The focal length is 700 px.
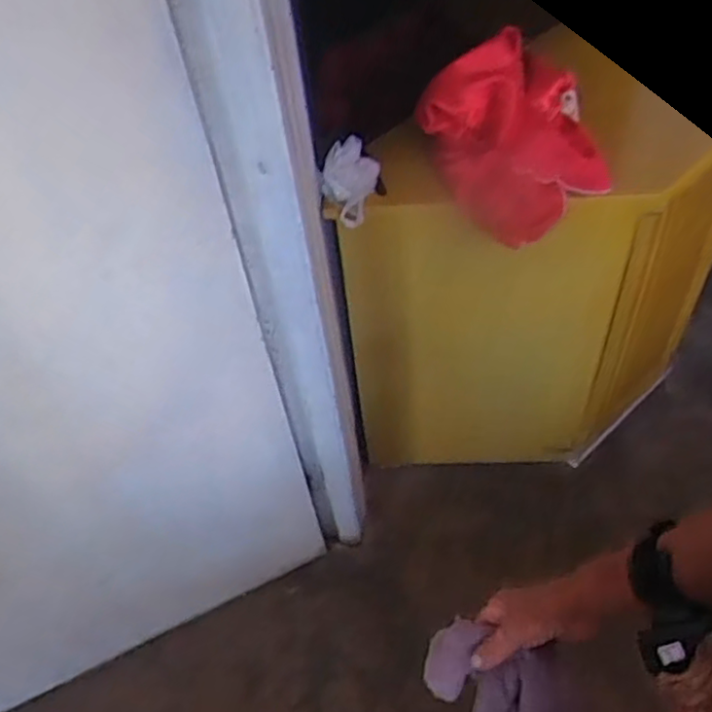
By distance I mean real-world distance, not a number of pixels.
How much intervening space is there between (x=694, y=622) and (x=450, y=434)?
94.8 cm

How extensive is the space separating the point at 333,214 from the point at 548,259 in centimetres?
35.2

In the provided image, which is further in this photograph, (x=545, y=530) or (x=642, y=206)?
(x=545, y=530)

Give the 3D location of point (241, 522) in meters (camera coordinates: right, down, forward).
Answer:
(-0.210, 0.307, 1.281)

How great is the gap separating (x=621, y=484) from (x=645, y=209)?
0.809 meters

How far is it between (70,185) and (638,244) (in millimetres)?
829

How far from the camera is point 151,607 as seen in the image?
1.306 meters

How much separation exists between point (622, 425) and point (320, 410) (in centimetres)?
80.1

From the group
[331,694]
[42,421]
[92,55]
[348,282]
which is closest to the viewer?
[92,55]

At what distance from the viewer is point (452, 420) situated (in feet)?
4.736

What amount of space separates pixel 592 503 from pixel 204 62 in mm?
1338

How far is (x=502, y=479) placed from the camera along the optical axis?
5.118 ft

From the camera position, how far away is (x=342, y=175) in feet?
3.352

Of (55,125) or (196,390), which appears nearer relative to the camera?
(55,125)

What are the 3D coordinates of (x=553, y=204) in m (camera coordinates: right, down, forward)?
(0.294, -0.224, 1.033)

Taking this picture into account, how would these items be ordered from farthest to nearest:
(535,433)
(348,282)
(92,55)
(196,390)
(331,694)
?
(535,433) → (331,694) → (348,282) → (196,390) → (92,55)

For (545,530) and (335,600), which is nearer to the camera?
(335,600)

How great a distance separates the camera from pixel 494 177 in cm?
101.5

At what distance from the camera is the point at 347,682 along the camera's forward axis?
4.261ft

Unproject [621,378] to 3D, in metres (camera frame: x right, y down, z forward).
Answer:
(0.545, 0.047, 1.433)

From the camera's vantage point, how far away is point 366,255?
3.616 feet

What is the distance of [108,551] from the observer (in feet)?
3.752

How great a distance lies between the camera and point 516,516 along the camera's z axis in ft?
5.239
